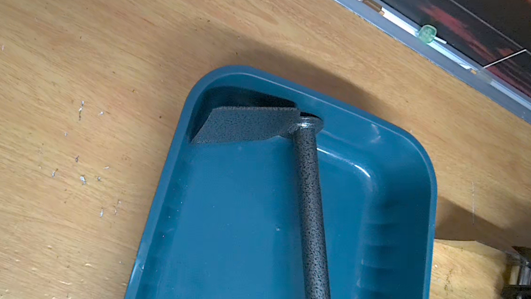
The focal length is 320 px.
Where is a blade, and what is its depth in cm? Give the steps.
Position in the image: (248, 125)
Endpoints: (201, 125), (300, 122)
Apparent size = √((300 − 201)² + (125 − 122)²) = 99 px
Real size ≈ 9.6 cm
Distance from the camera = focal length × real size / apparent size = 320 × 9.6 / 99 = 31.0 cm
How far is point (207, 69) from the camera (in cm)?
34.2
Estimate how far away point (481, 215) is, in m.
0.409
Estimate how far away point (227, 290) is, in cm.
30.8
